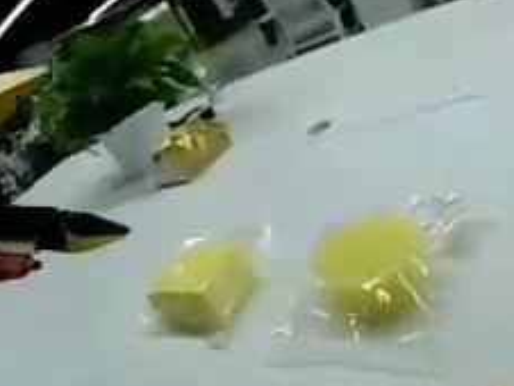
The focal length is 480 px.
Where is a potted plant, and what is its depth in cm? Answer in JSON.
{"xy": [114, 73], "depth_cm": 93.6}
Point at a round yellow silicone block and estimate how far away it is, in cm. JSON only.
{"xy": [374, 273], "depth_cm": 30.9}
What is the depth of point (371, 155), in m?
0.55
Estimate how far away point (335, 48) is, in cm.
119.1
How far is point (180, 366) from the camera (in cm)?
39.3
